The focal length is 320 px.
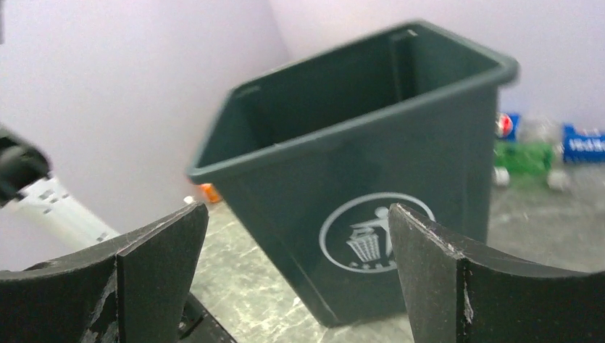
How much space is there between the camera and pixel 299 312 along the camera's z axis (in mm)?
538

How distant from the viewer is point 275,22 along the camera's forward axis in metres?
1.042

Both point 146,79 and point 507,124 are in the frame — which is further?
point 146,79

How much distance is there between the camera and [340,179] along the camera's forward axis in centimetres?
30.1

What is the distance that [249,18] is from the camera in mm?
977

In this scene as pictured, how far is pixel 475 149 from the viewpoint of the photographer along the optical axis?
0.294m

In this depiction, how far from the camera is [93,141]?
2.502ft

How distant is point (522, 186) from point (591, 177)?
10.0 cm

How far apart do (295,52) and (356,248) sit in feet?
2.860

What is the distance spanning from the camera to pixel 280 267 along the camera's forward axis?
0.390 m

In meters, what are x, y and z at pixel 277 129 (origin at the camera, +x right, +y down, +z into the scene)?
(-0.042, -0.072, 0.542)

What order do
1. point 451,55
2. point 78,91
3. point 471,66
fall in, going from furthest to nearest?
1. point 78,91
2. point 451,55
3. point 471,66

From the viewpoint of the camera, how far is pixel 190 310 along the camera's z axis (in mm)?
614

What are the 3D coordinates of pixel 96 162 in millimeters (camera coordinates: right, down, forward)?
(-505, -23, 774)

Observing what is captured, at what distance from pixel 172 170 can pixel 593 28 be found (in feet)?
3.217

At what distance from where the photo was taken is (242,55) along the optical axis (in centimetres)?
98.2

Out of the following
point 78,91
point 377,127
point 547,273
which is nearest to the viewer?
point 547,273

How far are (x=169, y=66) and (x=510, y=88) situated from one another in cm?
83.6

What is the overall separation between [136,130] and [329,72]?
575 mm

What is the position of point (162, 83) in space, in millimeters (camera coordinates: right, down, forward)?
(-373, -236, 842)

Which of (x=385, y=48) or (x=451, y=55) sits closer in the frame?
(x=451, y=55)

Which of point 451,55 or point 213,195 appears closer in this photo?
point 451,55

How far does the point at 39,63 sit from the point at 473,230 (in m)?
0.872
